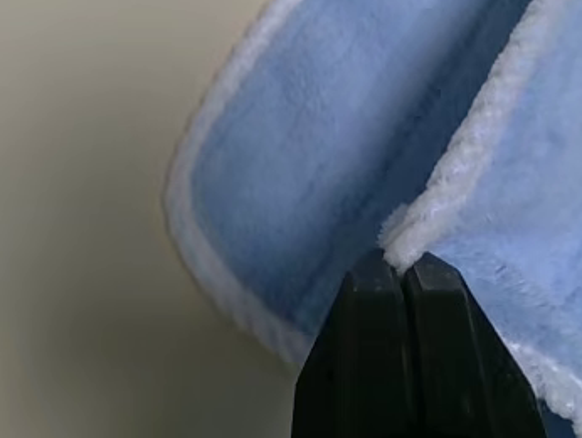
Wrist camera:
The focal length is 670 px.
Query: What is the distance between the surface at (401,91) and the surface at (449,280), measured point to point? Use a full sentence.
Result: Between the surface at (401,91) and the surface at (449,280), the distance is 7.1 cm.
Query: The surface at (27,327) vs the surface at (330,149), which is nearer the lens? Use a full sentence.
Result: Between the surface at (330,149) and the surface at (27,327), the nearer to the camera turns out to be the surface at (330,149).
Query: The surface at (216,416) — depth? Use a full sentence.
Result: The distance from the camera to the surface at (216,416) is 18.0 cm.
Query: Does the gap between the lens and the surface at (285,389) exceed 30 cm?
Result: no
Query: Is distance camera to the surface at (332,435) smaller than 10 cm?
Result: yes
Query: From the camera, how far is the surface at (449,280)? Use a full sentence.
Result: From the lens, the surface at (449,280) is about 10.0 cm away.
